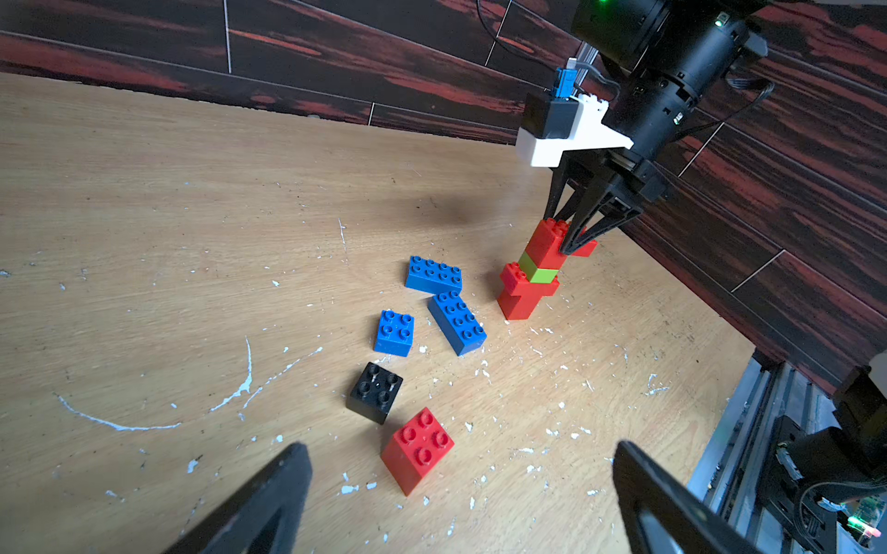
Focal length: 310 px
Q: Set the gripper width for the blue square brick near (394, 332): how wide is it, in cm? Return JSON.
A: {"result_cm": 3.2}
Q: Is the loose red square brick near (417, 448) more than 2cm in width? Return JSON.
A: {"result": true}
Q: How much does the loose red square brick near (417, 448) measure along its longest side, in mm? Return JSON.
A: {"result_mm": 47}
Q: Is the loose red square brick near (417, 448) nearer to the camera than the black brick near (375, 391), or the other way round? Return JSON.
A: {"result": "loose red square brick"}
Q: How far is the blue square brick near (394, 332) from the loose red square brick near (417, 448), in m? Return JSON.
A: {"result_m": 0.101}
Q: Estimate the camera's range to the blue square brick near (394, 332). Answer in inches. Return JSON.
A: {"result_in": 11.0}
